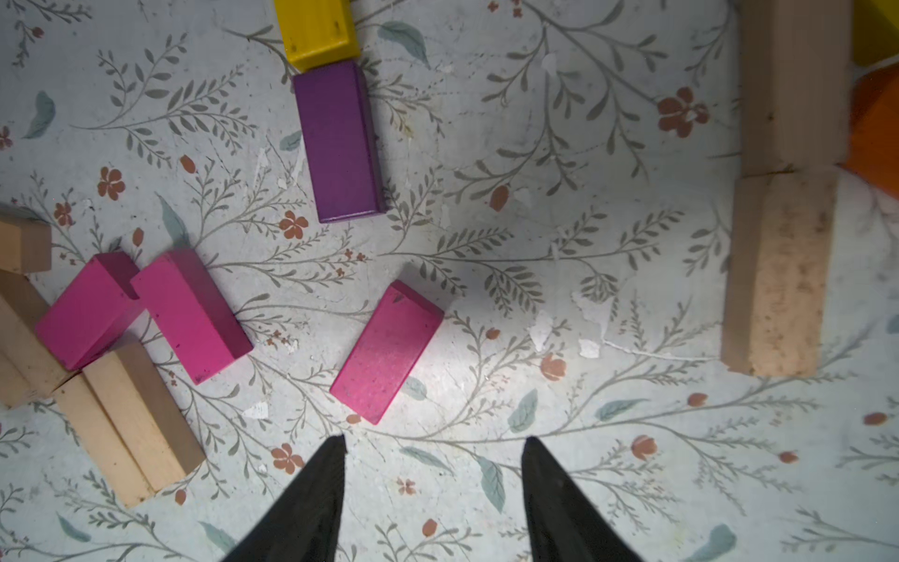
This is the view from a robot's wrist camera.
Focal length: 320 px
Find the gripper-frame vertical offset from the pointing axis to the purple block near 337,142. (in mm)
75 mm up
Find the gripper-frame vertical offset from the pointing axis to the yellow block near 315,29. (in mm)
115 mm up
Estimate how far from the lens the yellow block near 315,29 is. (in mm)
approximately 132 mm
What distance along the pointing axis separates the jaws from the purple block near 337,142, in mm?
approximately 84 mm
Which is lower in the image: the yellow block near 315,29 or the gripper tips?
the gripper tips
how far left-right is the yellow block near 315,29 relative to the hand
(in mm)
51 mm to the left
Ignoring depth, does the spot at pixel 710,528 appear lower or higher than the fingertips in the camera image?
lower
